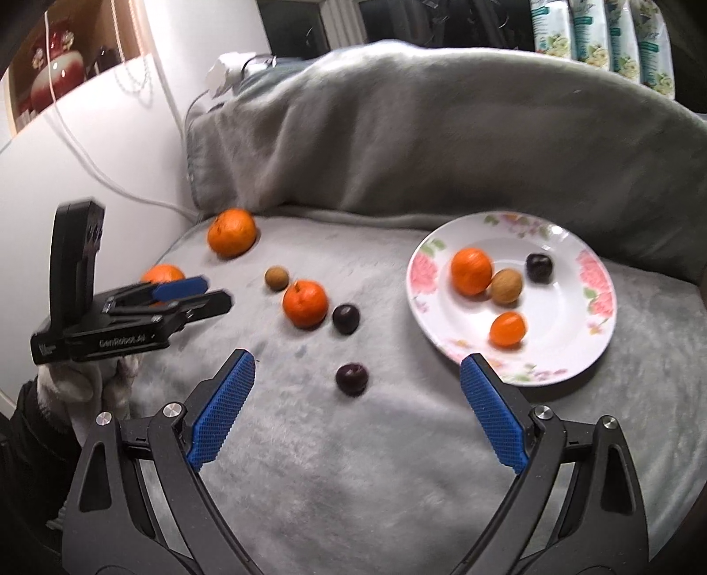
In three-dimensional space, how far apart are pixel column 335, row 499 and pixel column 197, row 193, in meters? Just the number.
0.477
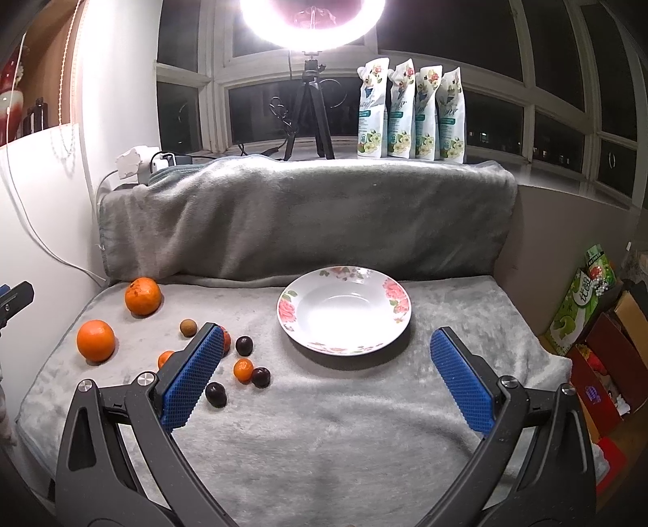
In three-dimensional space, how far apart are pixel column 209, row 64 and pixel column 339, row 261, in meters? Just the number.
1.096
